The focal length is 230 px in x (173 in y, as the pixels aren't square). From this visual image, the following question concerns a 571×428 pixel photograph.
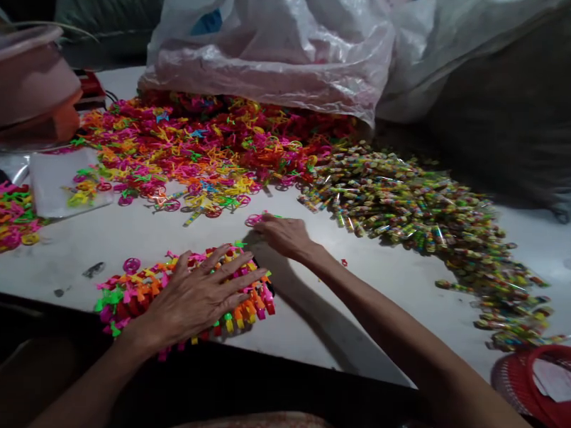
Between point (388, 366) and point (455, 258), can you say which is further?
point (455, 258)

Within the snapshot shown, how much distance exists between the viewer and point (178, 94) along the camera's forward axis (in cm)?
55.3

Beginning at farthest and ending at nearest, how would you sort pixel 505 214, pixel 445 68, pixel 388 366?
1. pixel 505 214
2. pixel 445 68
3. pixel 388 366

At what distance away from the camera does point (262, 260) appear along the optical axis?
402 mm

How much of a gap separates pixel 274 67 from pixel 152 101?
14.36 inches

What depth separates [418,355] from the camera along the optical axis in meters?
0.267

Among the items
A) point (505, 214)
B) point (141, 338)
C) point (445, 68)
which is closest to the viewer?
point (141, 338)

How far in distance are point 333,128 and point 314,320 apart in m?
0.540

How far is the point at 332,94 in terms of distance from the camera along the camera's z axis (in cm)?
47.8

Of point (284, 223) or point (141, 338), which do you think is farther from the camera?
point (284, 223)

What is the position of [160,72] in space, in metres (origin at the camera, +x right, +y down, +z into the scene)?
(-0.306, -0.467, 0.512)

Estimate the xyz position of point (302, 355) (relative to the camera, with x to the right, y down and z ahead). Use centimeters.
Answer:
(2.2, 26.7, 32.8)

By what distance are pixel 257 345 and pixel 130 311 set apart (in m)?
0.189

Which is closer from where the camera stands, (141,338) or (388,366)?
(141,338)

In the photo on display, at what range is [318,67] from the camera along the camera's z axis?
0.458m

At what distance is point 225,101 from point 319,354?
72.3 centimetres

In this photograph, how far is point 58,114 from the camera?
445 millimetres

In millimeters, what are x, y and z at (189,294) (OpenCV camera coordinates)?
(-105, 119, 232)

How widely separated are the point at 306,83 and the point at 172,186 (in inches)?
15.36

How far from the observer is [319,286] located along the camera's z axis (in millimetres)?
391

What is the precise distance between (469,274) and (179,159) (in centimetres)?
65.3

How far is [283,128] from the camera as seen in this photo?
0.556 m

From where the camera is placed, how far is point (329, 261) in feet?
1.059
